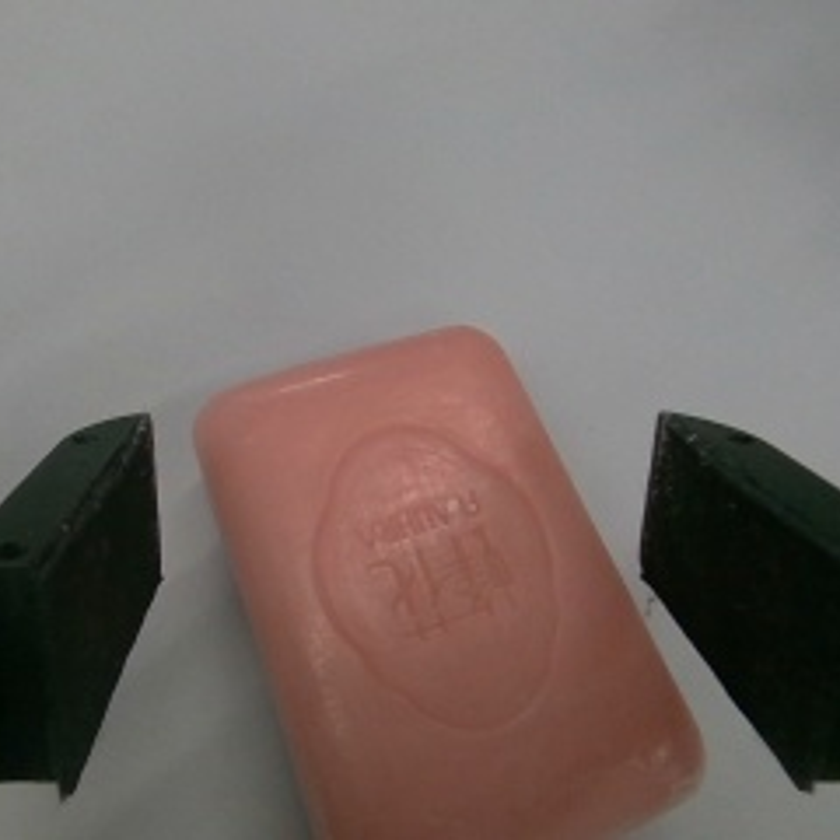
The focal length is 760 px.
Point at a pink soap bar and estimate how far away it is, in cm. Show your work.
Position in the image: (484, 712)
Edge pixels: (269, 658), (606, 554)
Size in pixels = sqrt((606 - 269)^2 + (658 - 554)^2) = 353 px
Actual size: about 4.9 cm
Distance = focal length * actual size / size in pixels = 760 * 4.9 / 353 = 10.5 cm
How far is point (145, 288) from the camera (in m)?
0.156
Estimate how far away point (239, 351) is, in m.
0.150
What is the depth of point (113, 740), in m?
0.119
